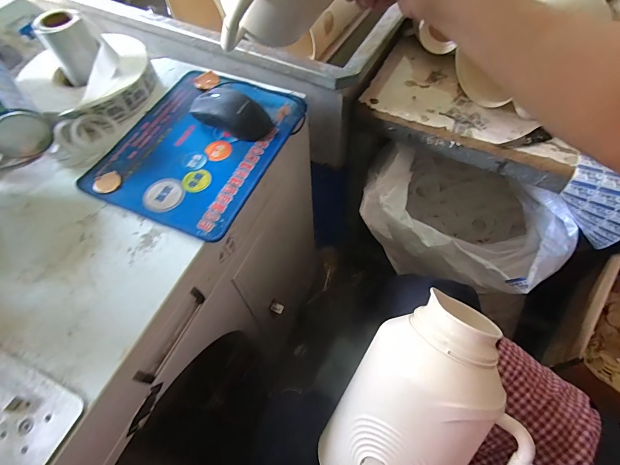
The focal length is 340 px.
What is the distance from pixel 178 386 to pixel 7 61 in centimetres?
70.5

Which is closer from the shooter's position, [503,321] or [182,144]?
[182,144]

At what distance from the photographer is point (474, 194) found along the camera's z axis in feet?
2.61

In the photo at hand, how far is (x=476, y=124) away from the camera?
0.55 meters

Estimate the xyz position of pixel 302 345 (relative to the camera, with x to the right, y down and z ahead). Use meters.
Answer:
(-0.024, 0.338, 1.005)

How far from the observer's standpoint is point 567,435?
1.297 ft

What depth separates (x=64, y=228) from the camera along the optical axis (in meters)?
0.39

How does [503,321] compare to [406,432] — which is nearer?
[406,432]

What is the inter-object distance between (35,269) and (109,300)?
0.328 ft

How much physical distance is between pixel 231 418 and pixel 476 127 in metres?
0.90

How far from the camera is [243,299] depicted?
1.819 feet

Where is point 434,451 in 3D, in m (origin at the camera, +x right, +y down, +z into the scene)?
(0.109, 0.192, 0.297)

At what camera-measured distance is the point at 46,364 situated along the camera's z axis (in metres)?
0.32

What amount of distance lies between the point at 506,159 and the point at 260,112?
0.38 meters

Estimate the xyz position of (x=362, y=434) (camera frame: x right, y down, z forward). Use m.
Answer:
(0.051, 0.196, 0.327)

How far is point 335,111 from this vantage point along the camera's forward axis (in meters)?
0.57

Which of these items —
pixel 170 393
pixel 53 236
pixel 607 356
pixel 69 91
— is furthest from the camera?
pixel 170 393

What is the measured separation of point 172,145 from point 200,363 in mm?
642

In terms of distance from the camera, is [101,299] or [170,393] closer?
[101,299]

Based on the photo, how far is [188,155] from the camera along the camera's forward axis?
44.2 cm

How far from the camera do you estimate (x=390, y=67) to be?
2.050ft

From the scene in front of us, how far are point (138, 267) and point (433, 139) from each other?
1.564ft

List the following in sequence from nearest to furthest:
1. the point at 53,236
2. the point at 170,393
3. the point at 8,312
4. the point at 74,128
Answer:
the point at 8,312
the point at 53,236
the point at 74,128
the point at 170,393
